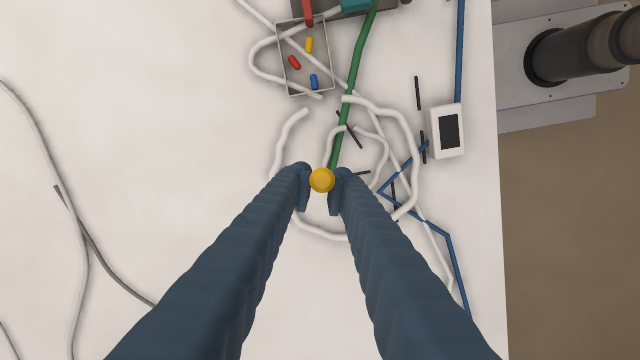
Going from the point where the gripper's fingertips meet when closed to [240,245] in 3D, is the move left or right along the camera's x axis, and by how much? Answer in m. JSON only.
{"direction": "left", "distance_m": 0.032}

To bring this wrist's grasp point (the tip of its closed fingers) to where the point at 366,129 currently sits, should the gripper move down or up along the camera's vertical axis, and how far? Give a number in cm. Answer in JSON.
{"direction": "up", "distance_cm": 10.8}

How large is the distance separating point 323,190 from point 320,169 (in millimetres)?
19

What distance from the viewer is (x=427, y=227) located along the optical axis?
0.594 m

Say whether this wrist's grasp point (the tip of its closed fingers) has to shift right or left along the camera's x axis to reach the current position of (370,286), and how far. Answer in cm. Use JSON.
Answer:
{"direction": "right", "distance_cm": 2.3}

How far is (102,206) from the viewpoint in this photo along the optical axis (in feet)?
1.961

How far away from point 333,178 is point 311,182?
0.065 feet

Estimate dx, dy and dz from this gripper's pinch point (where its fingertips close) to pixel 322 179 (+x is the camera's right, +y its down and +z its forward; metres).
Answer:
(0.002, -0.009, -0.052)

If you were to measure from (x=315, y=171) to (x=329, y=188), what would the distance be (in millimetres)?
20

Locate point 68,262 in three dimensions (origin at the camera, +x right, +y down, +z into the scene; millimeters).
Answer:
(-551, 181, 624)

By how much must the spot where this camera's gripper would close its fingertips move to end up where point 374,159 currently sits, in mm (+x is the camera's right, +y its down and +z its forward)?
(111, -50, 274)

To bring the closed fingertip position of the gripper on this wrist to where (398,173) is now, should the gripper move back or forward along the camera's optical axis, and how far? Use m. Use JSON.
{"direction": "forward", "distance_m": 0.268}

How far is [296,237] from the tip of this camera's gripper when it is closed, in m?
0.333

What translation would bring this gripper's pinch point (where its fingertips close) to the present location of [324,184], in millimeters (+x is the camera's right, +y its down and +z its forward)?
(4, -4, -52)

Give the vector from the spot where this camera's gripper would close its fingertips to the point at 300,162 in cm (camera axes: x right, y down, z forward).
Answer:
(-2.0, -2.6, -0.9)

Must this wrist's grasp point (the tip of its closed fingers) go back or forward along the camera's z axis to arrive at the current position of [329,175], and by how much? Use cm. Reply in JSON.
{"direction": "back", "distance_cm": 5.2}

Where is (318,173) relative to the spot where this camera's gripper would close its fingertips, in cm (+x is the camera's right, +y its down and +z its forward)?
(-0.1, -1.4, -5.3)

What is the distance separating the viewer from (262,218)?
147 mm

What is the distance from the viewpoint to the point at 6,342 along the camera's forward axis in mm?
657

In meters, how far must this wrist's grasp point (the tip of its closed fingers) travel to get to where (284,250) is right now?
0.355
